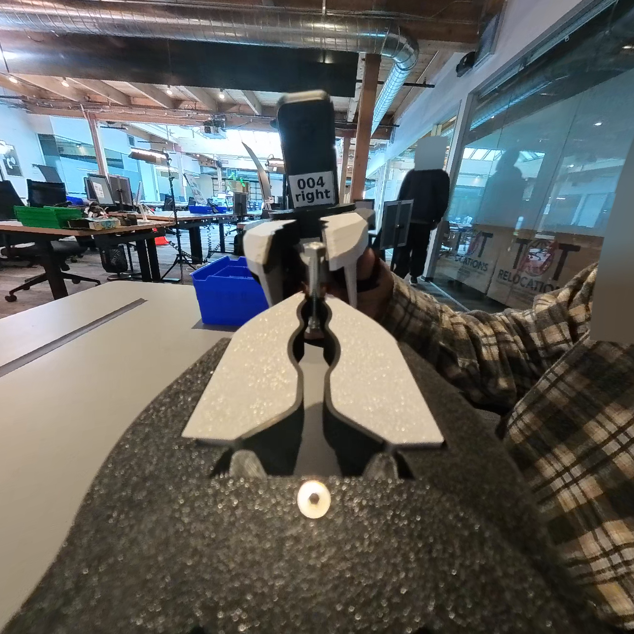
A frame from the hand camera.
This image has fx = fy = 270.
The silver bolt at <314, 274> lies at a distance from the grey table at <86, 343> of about 492 mm.
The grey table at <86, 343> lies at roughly 433 mm from the camera.
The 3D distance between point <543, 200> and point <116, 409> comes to 3512 mm.
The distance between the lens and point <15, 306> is 2269 mm.
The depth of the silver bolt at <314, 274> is 120 mm.
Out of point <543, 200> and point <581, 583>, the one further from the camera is point <543, 200>.
